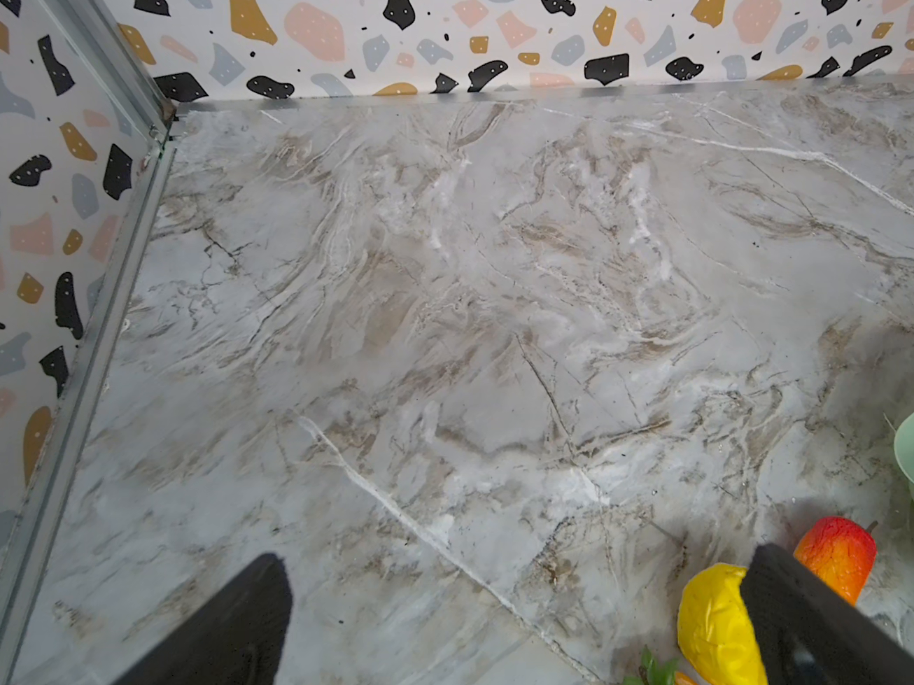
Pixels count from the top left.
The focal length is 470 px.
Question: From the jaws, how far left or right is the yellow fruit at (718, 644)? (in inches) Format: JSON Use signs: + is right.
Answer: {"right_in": 4.3}

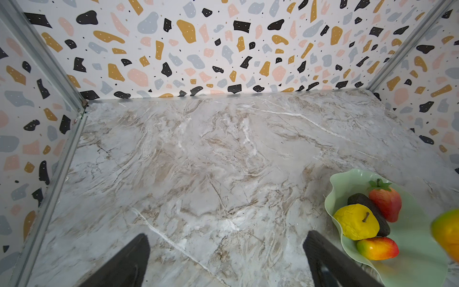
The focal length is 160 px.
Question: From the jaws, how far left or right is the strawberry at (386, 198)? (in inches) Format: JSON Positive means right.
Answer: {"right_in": 13.8}

